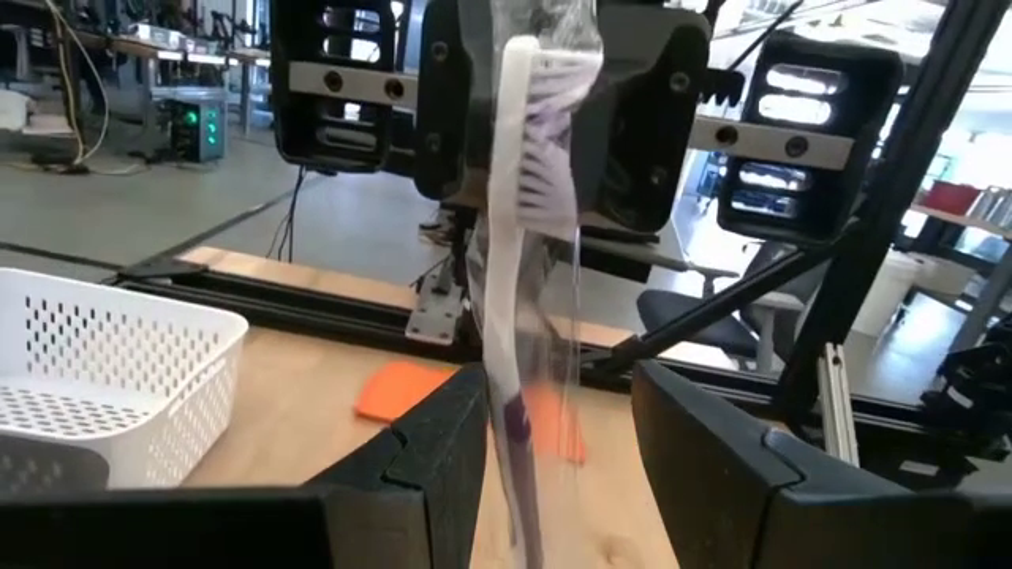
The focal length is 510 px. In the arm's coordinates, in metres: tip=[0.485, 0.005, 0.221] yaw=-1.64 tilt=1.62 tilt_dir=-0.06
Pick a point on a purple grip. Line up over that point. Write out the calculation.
Purple grip: at (503, 301)
Going straight down, the gripper lands at: (557, 379)
Gap right in the image ≈ -0.014 m
Gap up in the image ≈ -0.010 m (measured parallel to the ground, though from here the point appears above the landing spot)
Image right, in the arm's axes = (cos(yaw), sin(yaw)) = (cos(-1.64), sin(-1.64)) = (-0.069, -0.998)
Image up, in the arm's axes = (-sin(yaw), cos(yaw)) = (0.998, -0.069)
Move = gap right * image right + gap up * image up = -0.014 * (-0.069, -0.998) + (-0.010) * (0.998, -0.069) = (-0.009, 0.015) m
Target = tip + move = (0.485, 0.005) + (-0.009, 0.015) = (0.476, 0.020) m
Distance to move = sqrt((-0.009)^2 + 0.015^2) = 0.017 m
Lined up before moving (within 0.02 m)? 0.017 < 0.02, so yes
